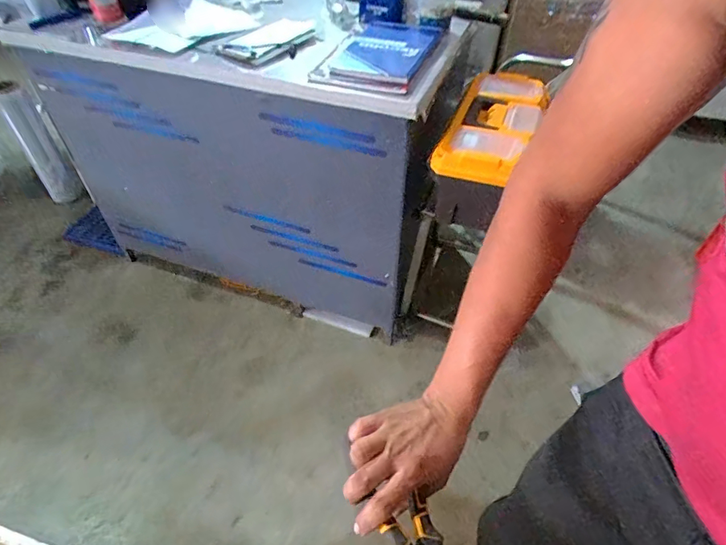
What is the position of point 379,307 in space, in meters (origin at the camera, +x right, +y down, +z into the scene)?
(0.053, 0.113, 1.447)

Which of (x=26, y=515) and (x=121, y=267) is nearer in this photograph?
(x=26, y=515)

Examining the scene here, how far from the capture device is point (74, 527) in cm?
118.5

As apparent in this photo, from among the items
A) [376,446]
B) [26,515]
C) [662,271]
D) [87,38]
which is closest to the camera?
[376,446]

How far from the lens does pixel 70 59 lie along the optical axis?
110.5cm

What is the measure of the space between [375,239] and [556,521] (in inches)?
31.49

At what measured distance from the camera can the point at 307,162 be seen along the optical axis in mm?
1138

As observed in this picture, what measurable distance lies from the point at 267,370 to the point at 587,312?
117.0cm

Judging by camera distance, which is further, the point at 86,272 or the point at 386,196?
the point at 86,272

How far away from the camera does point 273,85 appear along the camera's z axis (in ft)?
3.286

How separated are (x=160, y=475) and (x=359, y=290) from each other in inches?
30.76

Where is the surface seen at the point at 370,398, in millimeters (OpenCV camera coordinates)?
(24, 410, 1464)

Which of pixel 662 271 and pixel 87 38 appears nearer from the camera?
pixel 87 38

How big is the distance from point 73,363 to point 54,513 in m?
0.507

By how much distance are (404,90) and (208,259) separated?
981 mm

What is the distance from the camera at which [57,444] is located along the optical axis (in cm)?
138.0

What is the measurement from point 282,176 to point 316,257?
0.866 feet

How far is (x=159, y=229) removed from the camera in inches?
61.10

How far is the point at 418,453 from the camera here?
17.69 inches

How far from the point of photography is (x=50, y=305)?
1.688 meters

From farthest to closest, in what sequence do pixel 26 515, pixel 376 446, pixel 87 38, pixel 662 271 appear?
pixel 662 271, pixel 26 515, pixel 87 38, pixel 376 446

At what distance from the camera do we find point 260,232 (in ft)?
4.491

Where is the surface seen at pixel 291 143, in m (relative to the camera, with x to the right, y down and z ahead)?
(-0.174, -0.317, 1.101)
